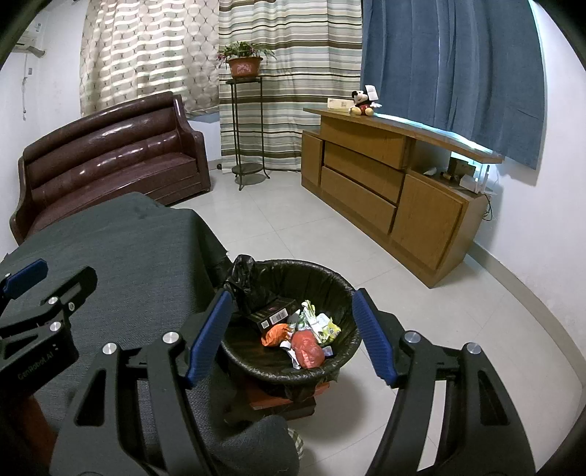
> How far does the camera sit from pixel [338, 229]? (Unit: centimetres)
136 cm
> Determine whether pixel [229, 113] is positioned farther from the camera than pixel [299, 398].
yep
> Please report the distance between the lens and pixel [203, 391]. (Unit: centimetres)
15 cm
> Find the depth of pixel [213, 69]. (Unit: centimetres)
163 cm
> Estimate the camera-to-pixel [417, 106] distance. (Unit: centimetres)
109 cm
